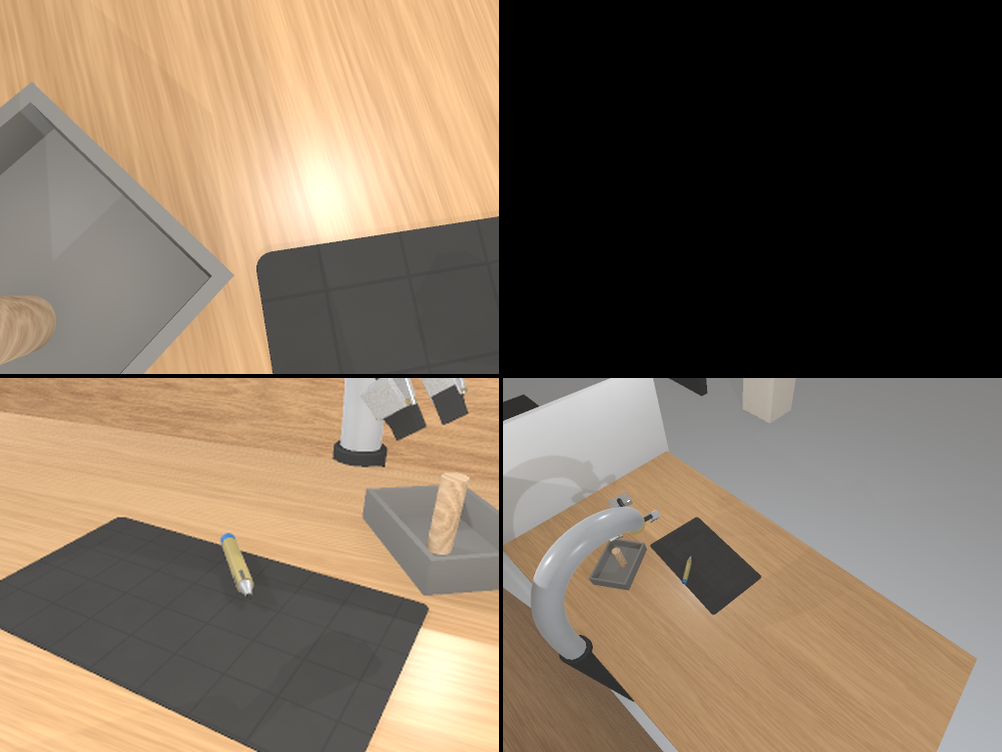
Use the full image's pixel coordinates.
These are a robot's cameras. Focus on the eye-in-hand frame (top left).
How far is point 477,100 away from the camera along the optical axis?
0.955 ft

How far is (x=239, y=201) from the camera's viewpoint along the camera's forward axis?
0.260 meters

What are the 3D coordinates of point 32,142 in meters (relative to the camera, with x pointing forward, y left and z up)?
(0.246, 0.114, 0.024)

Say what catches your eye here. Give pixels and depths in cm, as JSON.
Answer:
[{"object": "tray", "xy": [28, 243], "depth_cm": 23.9}]

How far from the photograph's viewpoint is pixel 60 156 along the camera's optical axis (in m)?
0.251

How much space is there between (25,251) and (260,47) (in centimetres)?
17.4

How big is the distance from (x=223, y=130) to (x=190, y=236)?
7.9cm

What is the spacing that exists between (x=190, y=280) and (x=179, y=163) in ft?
0.212

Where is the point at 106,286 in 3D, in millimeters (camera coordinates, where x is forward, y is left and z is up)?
(239, 74, -51)

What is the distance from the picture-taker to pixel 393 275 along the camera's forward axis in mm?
259

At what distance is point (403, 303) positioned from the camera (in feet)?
0.842

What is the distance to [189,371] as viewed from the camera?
0.238 meters

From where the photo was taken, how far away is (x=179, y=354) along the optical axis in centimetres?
23.9

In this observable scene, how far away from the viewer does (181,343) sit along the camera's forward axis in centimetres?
24.1

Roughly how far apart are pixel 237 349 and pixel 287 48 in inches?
6.95
